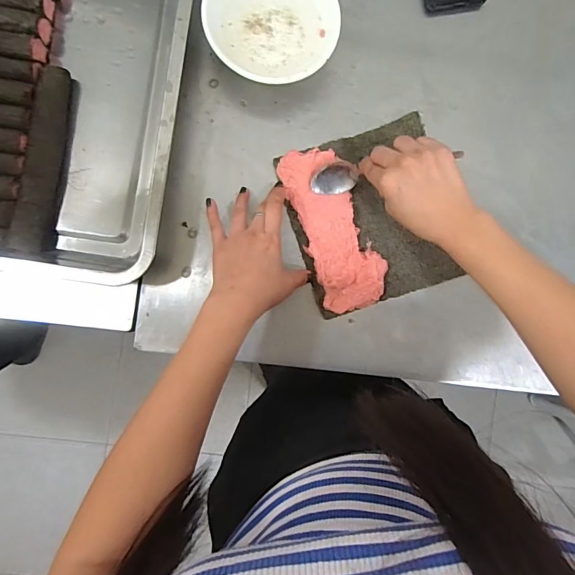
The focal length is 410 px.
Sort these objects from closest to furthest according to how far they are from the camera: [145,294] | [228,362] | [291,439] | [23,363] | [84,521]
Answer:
1. [84,521]
2. [228,362]
3. [291,439]
4. [145,294]
5. [23,363]

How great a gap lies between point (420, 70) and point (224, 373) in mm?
416

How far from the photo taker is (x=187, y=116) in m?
0.467

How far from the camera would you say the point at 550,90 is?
476 mm

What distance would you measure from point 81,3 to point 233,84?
0.624ft

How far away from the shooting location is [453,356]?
0.475 m

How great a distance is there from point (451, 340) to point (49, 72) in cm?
53.5

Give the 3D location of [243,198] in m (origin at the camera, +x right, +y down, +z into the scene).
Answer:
(-0.049, -0.100, 0.455)

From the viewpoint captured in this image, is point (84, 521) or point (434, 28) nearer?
point (84, 521)

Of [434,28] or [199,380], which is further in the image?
[434,28]

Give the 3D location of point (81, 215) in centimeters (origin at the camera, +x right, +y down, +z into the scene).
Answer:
(-23.2, -8.2, 47.1)

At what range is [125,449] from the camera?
1.042 feet

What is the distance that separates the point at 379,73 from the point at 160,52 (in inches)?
10.14

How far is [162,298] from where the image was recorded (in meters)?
0.467

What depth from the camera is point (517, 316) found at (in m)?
0.324

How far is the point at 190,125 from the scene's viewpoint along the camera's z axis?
467 mm

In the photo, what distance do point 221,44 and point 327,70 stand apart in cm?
12.5

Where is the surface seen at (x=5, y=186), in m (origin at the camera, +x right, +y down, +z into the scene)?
(-0.292, -0.105, 0.434)

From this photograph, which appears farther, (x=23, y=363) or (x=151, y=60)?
(x=23, y=363)

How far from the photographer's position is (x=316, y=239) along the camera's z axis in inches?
18.51

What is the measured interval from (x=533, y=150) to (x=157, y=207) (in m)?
0.450

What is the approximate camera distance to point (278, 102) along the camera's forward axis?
0.473m

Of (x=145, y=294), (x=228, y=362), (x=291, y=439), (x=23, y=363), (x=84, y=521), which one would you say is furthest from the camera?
(x=23, y=363)
